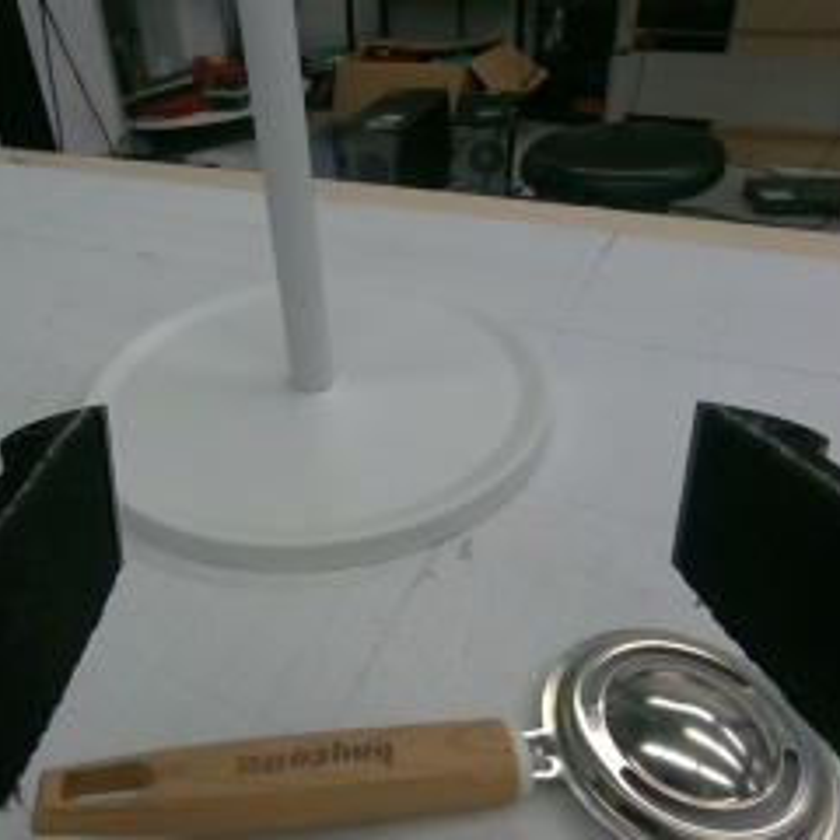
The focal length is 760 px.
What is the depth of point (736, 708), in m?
0.20
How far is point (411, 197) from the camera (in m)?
0.55
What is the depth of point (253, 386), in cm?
34.5
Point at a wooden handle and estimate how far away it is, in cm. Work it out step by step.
Position in the image: (351, 775)
Opposite edges: (38, 804), (526, 760)
Span in pixels = sqrt((526 - 38)**2 + (804 - 760)**2) = 490 px
Real span ~ 12.0 cm
Depth = focal length * real span / span in pixels = 760 * 12.0 / 490 = 18.6 cm
